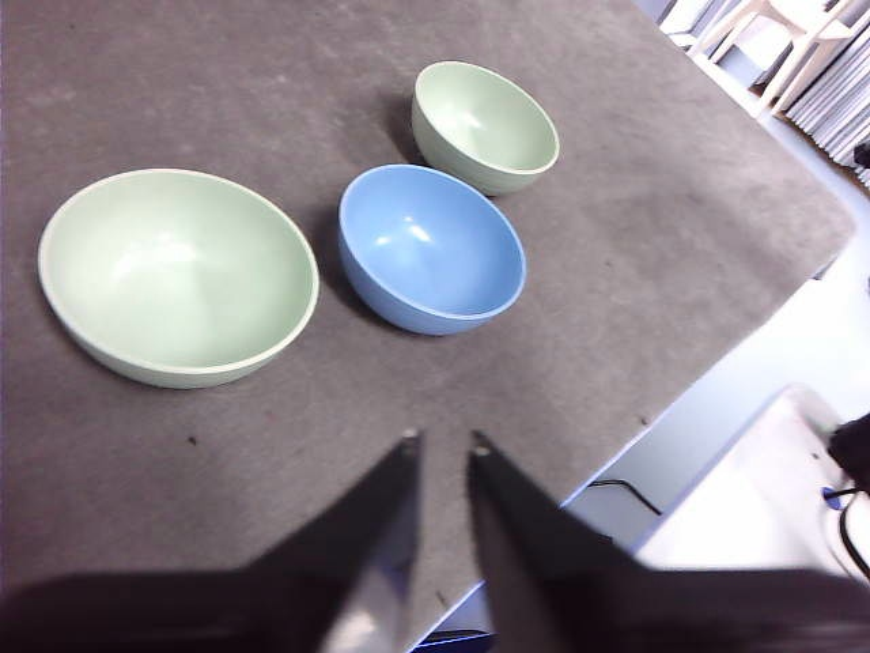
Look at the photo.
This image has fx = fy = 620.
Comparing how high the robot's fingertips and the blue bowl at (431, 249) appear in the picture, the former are lower.
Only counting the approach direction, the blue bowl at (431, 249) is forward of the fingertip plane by 355mm.
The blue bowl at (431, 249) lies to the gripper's left.
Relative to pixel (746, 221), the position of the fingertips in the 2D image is lower.
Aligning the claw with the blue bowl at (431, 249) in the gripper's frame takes 10mm to the left and 39mm down.
